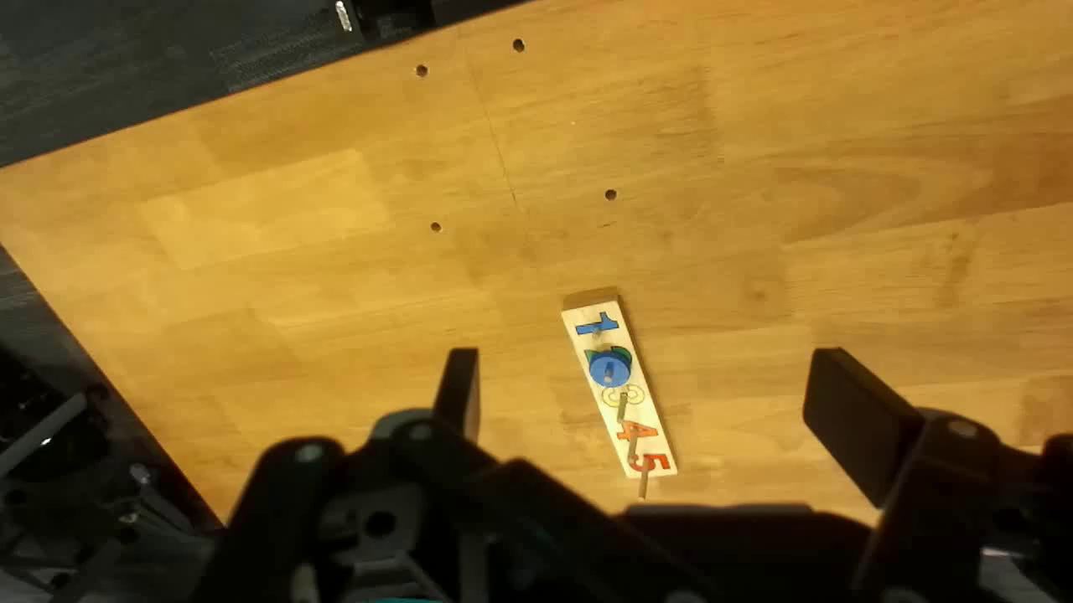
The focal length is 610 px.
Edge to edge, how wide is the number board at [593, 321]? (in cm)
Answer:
5.5
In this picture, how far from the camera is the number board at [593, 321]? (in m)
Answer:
0.547
